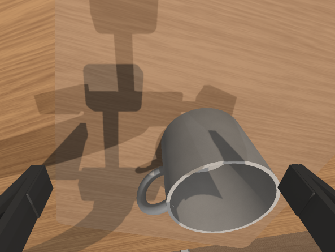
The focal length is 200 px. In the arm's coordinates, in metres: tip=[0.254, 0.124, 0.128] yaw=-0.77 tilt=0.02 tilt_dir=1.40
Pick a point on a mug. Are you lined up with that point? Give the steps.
Mug: at (214, 186)
Going straight down, the gripper lands at: (157, 82)
Gap right in the picture ~ 0.068 m
Gap up in the picture ~ -0.111 m
Picture right, in the arm's axes = (cos(yaw), sin(yaw)) = (cos(-0.77), sin(-0.77)) = (0.718, -0.696)
Picture up, in the arm's axes = (-sin(yaw), cos(yaw)) = (0.696, 0.718)
Move = gap right * picture right + gap up * picture up = 0.068 * (0.718, -0.696) + (-0.111) * (0.696, 0.718) = (-0.028, -0.127) m
Goal = tip + move = (0.254, 0.124) + (-0.028, -0.127) = (0.226, -0.003) m
Distance to move = sqrt((-0.028)**2 + (-0.127)**2) = 0.130 m
Lined up (within 0.02 m)? 0.130 >= 0.02, so no
